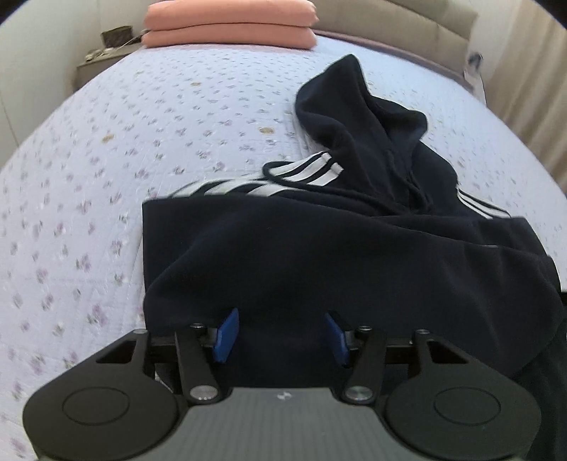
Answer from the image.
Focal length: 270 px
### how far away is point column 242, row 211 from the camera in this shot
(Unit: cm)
17.9 cm.

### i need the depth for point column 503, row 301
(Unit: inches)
7.4 in.

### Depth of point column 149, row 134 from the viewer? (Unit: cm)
28.3 cm.

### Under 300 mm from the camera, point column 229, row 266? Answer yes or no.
Yes.

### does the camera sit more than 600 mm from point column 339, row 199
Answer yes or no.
No.

